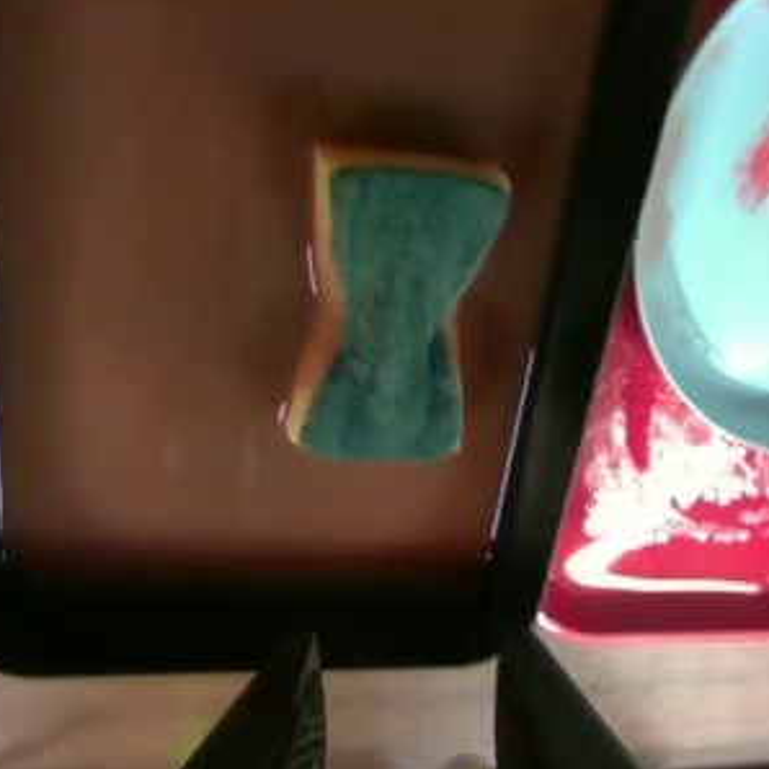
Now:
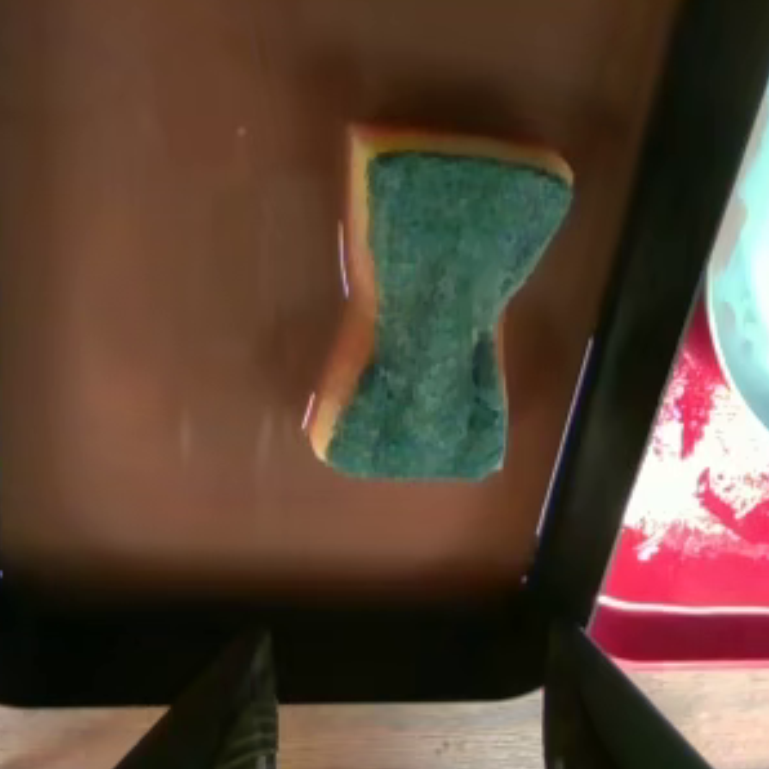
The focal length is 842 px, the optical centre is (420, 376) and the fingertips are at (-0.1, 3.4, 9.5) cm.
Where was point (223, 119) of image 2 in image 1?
[201, 141]
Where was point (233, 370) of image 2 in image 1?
[215, 363]
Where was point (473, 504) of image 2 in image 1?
[436, 482]
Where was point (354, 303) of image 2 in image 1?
[322, 301]
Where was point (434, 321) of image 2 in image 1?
[391, 314]
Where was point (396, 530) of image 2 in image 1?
[366, 510]
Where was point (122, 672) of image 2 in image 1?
[119, 646]
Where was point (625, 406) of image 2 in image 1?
[569, 388]
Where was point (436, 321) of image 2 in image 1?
[392, 314]
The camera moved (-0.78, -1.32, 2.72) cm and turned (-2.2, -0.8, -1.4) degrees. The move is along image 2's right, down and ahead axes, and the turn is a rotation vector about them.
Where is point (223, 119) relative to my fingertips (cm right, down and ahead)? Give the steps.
Same point in image 1: (201, 141)
Lens distortion: small
Corrected for the turn = (201, 141) rotated by (2.2, 0.8, 1.4) degrees = (217, 101)
Shift in y = 101 - 119 = -18 px
Pixels from centre = 101 - 376 = -275 px
Depth = (focal length * move down - pixels from centre * move ahead) / shift = (842 * (-1.32) - (-275) * 2.72) / (-18) = (-1111.44 - (-748)) / (-18) = -363.44 / (-18) = 20.2 cm
Right of the camera = (x - centre x) * depth / focal length = (223 - 420) * 20.2 / 842 = -4.7 cm
Down from the camera = (y - centre y) * depth / focal length = (119 - 376) * 20.2 / 842 = -6.2 cm
From the fingertips = (right, down, depth) - fingertips = (-4.7, -6.2, 20.2) - (-0.1, 3.4, 9.5) = (-4.6, -9.6, 10.7) cm
Between the fingers? no
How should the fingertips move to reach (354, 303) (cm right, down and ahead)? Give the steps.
Same point in image 1: (322, 301)
Lens distortion: small
Corrected for the turn = (322, 301) rotated by (2.2, 0.8, 1.4) degrees = (336, 266)
Shift in y = 266 - 303 = -37 px
Pixels from centre = 266 - 376 = -110 px
Depth = (focal length * move down - pixels from centre * move ahead) / shift = (842 * (-1.32) - (-110) * 2.72) / (-37) = (-1111.44 - (-299.2)) / (-37) = -812.24 / (-37) = 22.0 cm
Right of the camera = (x - centre x) * depth / focal length = (354 - 420) * 22.0 / 842 = -1.7 cm
Down from the camera = (y - centre y) * depth / focal length = (303 - 376) * 22.0 / 842 = -1.9 cm
From the fingertips = (right, down, depth) - fingertips = (-1.7, -1.9, 22.0) - (-0.1, 3.4, 9.5) = (-1.6, -5.3, 12.5) cm
Between the fingers? no
